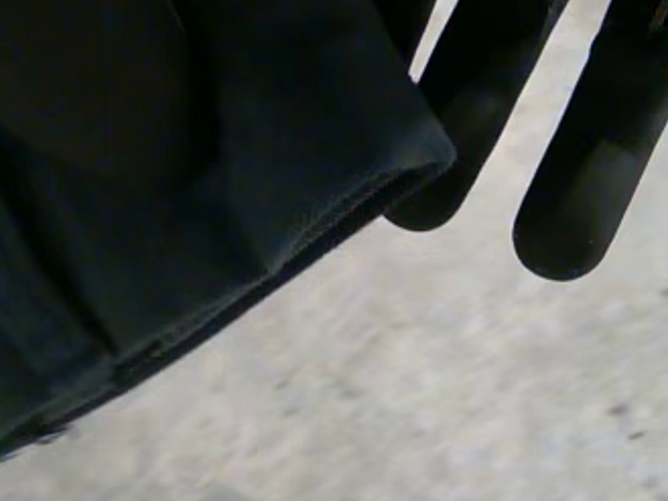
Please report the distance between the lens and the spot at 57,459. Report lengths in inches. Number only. 20.5
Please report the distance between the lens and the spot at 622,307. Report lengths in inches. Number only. 27.2
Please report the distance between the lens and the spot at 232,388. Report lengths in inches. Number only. 22.6
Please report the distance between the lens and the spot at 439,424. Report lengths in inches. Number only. 23.9
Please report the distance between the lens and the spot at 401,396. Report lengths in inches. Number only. 23.9
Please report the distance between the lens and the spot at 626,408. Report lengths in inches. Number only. 25.8
